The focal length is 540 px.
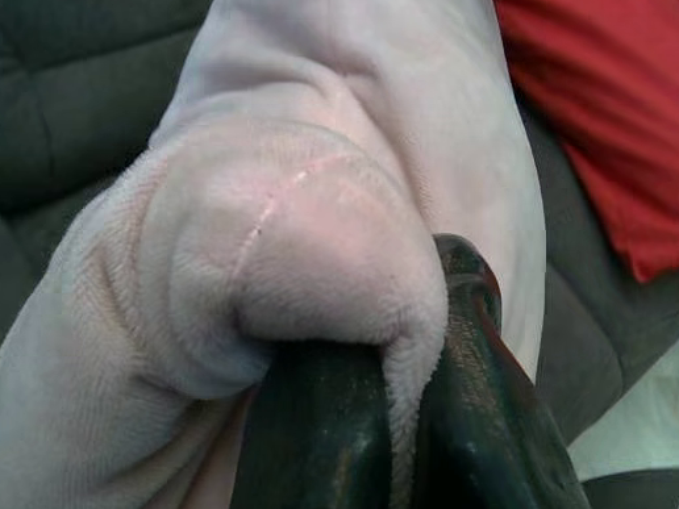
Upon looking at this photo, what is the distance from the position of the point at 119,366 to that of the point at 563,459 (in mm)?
53

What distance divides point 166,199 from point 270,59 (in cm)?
8.5

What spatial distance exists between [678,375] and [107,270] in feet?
4.134

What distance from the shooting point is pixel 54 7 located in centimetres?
50.0

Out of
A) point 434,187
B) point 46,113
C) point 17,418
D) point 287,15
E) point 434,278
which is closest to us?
point 434,278

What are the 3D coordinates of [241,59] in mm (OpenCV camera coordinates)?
(-27, -54, 146)

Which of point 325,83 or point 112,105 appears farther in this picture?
point 112,105

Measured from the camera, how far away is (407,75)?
0.128 metres

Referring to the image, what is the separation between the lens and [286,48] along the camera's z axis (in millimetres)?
138

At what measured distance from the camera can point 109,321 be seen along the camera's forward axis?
68 millimetres

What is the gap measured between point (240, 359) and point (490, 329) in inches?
1.18

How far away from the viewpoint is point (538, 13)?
0.668m

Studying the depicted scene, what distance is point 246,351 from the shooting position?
6.4 cm

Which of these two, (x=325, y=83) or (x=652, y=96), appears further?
(x=652, y=96)

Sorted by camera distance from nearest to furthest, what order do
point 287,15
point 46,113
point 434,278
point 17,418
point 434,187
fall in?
point 434,278 → point 17,418 → point 434,187 → point 287,15 → point 46,113

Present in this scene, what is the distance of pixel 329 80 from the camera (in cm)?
12.5

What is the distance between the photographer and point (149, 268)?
0.212ft

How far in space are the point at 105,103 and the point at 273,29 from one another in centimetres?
48.9

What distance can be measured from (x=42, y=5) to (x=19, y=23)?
0.027 metres

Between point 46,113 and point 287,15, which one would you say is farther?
point 46,113

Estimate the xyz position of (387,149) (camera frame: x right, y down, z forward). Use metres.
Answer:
(0.010, -0.023, 0.114)

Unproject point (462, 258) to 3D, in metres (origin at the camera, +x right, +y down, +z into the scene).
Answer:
(0.017, 0.000, 0.073)

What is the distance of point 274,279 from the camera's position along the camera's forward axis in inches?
2.24
